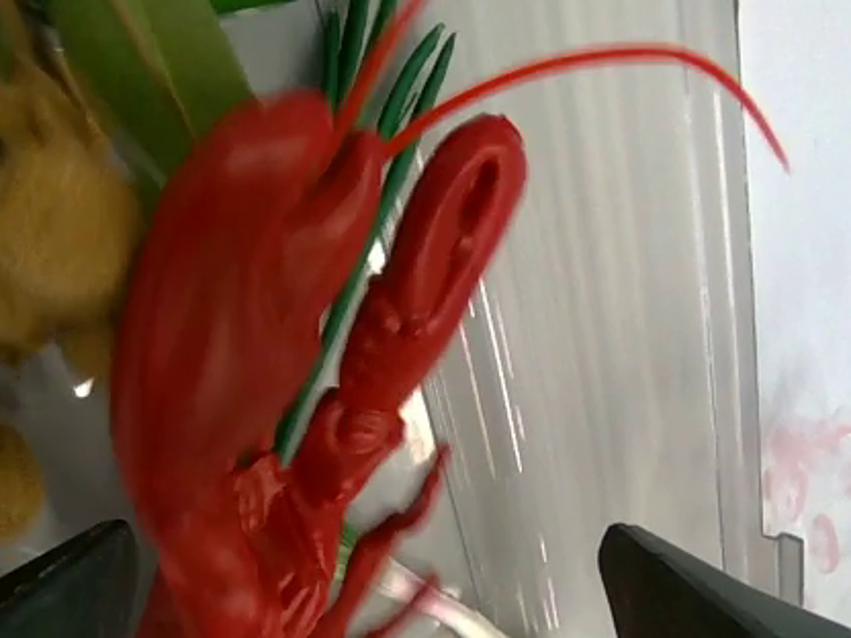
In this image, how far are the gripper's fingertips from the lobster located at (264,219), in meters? 0.061
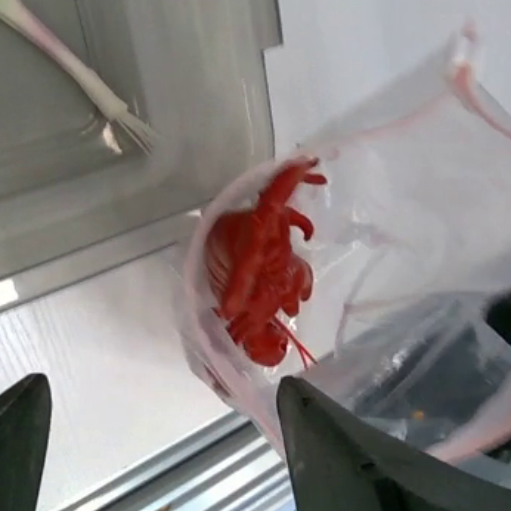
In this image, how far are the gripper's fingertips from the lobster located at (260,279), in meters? 0.110
